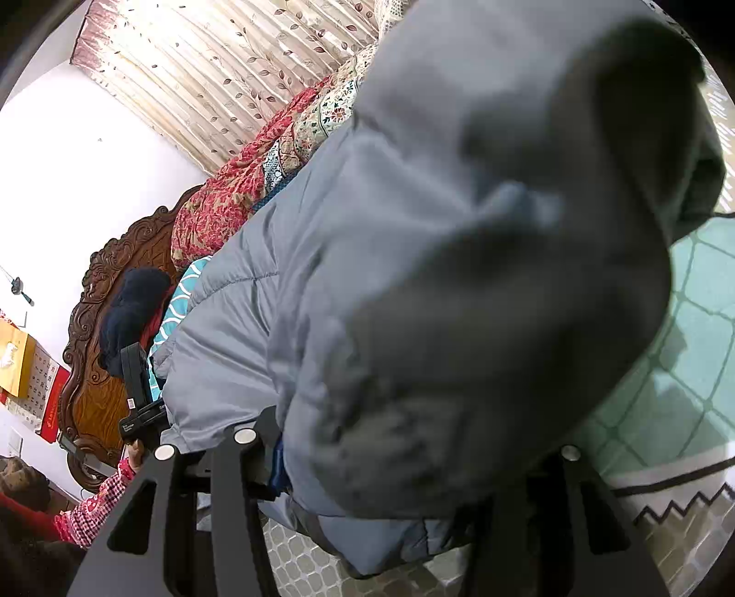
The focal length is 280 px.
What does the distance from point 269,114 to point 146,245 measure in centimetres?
90.5

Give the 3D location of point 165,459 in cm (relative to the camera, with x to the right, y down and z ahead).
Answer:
(-6.2, 4.4, 6.0)

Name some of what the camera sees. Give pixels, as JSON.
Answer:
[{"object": "jacket", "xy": [414, 276]}]

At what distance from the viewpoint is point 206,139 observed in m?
1.222

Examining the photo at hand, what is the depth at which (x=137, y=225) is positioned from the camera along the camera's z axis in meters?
1.015

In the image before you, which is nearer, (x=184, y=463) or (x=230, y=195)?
(x=184, y=463)

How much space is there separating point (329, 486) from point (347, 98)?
75.1 cm

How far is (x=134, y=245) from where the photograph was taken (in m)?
1.003

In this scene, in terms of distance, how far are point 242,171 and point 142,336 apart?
0.795 m

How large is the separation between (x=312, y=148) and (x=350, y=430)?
794 mm

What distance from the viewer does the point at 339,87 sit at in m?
0.569

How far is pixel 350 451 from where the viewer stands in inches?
2.39

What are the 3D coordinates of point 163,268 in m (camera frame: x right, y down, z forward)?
(-1.004, -0.213, 1.098)

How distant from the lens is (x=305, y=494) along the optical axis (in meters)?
0.070

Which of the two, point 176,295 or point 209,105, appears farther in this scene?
point 209,105

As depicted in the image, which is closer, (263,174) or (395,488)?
(395,488)

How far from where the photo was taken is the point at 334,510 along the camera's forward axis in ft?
0.222

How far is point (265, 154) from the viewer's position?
80.2 cm
